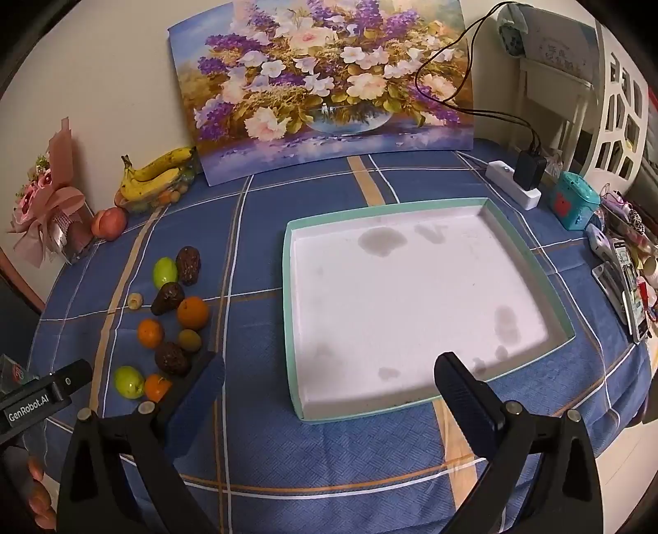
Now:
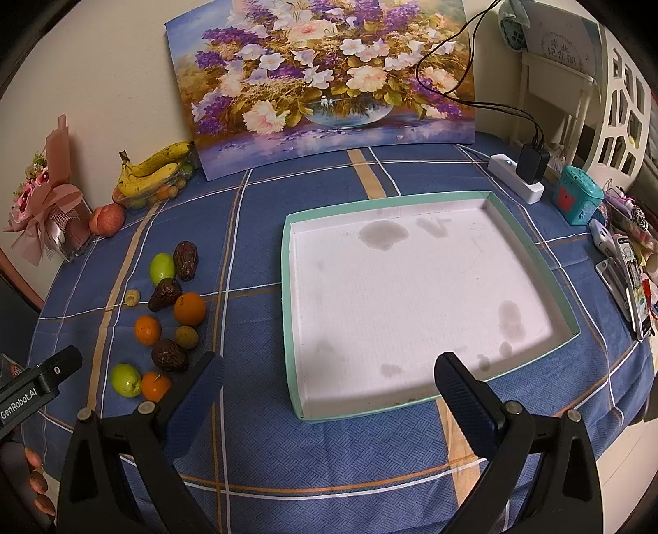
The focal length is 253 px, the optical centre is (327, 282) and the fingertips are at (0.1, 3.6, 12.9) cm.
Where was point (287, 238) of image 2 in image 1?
[288, 244]
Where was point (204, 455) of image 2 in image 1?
[205, 456]
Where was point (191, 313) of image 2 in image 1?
[193, 317]
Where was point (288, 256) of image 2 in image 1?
[289, 262]
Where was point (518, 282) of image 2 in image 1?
[514, 287]
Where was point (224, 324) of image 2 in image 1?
[226, 328]
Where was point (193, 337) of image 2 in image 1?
[196, 340]
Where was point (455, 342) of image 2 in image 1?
[451, 346]
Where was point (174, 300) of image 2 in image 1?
[177, 304]
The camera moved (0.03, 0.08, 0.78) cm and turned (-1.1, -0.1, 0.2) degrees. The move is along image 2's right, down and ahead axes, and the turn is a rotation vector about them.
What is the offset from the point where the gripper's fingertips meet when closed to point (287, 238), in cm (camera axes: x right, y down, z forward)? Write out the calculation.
Same point in image 1: (288, 244)
Lens distortion: small
Without the rotation = (288, 244) rotated by (1.1, 0.1, -0.2) degrees = (288, 239)
Disparity in x = 288 - 287 = 1 px, too small to triangulate
Estimated depth ≈ 28.4 cm
Right of the camera ≈ -4.6 cm
Down from the camera ≈ -5.1 cm
Offset = (right, down, depth) - fingertips = (-4.6, -5.1, 28.4) - (0.1, 3.6, 12.9) = (-4.7, -8.7, 15.5) cm
Between the fingers? no
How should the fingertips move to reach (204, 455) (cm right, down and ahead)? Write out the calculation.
Same point in image 1: (205, 456)
Lens distortion: too large to triangulate
Estimated depth ≈ 17.4 cm
Right of the camera ≈ -11.6 cm
Down from the camera ≈ 16.2 cm
Offset = (right, down, depth) - fingertips = (-11.6, 16.2, 17.4) - (0.1, 3.6, 12.9) = (-11.7, 12.6, 4.5) cm
Between the fingers? no
